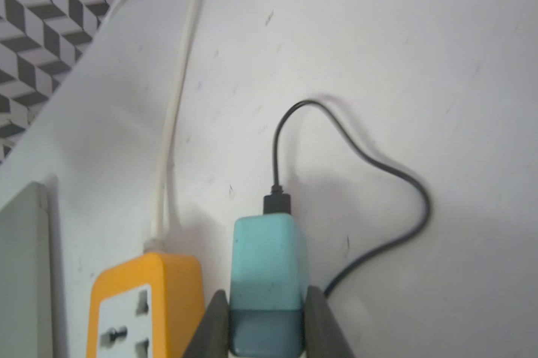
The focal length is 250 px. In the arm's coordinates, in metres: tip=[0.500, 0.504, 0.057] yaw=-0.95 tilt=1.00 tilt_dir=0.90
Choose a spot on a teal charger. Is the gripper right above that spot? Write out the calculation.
Teal charger: pixel (270, 265)
Going straight down, the gripper lands at: (261, 303)
Error right in the image ≈ 0.007 m
Error up in the image ≈ 0.011 m
Image right, in the arm's axes = (cos(yaw), sin(yaw)) = (cos(-0.95), sin(-0.95)) = (0.582, -0.813)
Image up, in the arm's axes = (-sin(yaw), cos(yaw)) = (0.813, 0.582)
Move = error right × image right + error up × image up = 0.007 × (0.582, -0.813) + 0.011 × (0.813, 0.582) = (0.013, 0.001) m
Target = tip + move = (0.500, 0.504) + (0.013, 0.001) = (0.513, 0.505) m
Distance to move = √(0.013² + 0.001²) = 0.013 m
Lined up (within 0.02 m)? 0.013 < 0.02, so yes
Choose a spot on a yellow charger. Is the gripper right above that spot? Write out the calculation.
Yellow charger: pixel (147, 294)
Going straight down, the gripper lands at: (261, 303)
Error right in the image ≈ -0.058 m
Error up in the image ≈ 0.002 m
Image right, in the arm's axes = (cos(yaw), sin(yaw)) = (cos(-0.95), sin(-0.95)) = (0.582, -0.813)
Image up, in the arm's axes = (-sin(yaw), cos(yaw)) = (0.813, 0.582)
Move = error right × image right + error up × image up = -0.058 × (0.582, -0.813) + 0.002 × (0.813, 0.582) = (-0.032, 0.048) m
Target = tip + move = (0.500, 0.504) + (-0.032, 0.048) = (0.468, 0.552) m
Distance to move = √((-0.032)² + 0.048²) = 0.058 m
Lined up (within 0.02 m)? 0.058 ≥ 0.02, so no
